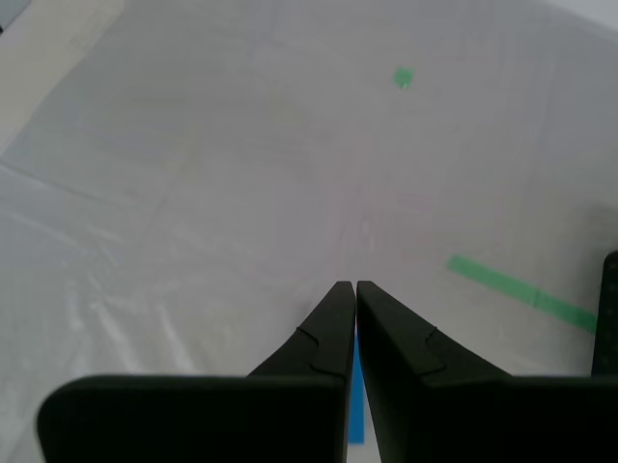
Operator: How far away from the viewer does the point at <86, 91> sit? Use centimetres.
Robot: 37.8
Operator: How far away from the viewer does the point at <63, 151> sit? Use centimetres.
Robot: 35.5
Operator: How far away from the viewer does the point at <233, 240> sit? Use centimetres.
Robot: 34.8
